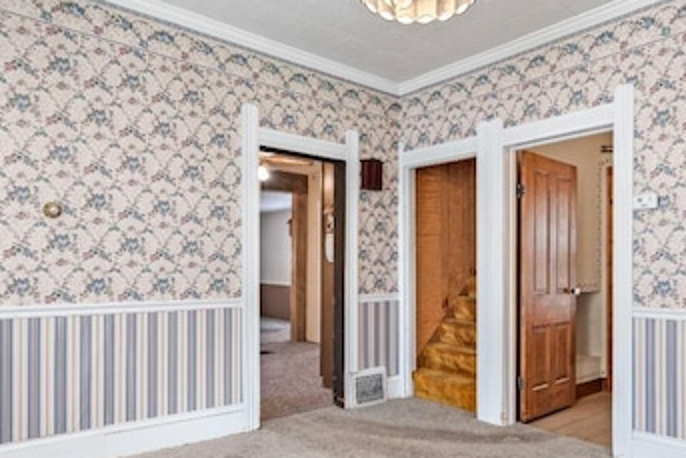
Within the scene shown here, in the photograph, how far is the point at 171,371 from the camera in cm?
359

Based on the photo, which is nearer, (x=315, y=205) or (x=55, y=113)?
(x=55, y=113)

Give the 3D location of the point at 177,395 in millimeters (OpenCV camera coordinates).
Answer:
(-1090, 1133, 3592)

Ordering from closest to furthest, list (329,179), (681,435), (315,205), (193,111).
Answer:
(681,435)
(193,111)
(329,179)
(315,205)

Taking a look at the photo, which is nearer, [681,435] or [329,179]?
[681,435]

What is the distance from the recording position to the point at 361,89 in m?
4.70

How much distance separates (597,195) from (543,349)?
1.93m

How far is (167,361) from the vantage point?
358 centimetres

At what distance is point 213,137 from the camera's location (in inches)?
152

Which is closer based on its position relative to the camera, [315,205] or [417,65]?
[417,65]

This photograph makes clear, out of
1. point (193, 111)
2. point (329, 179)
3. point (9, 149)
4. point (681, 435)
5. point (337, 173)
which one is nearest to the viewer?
point (681, 435)

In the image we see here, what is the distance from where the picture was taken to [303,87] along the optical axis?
4.35 metres

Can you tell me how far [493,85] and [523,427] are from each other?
103 inches

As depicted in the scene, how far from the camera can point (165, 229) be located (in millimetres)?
3641

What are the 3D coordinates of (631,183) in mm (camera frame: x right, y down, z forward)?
(1800, -283, 3103)

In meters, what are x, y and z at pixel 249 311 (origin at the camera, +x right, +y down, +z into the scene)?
(-0.66, 0.61, 3.88)

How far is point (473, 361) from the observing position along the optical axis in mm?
4351

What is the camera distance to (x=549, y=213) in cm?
415

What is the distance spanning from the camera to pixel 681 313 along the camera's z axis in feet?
9.17

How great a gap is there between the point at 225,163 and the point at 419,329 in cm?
227

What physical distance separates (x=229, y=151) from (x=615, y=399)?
3100 millimetres

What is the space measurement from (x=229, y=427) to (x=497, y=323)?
2101mm

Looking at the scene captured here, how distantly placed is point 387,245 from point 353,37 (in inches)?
68.0
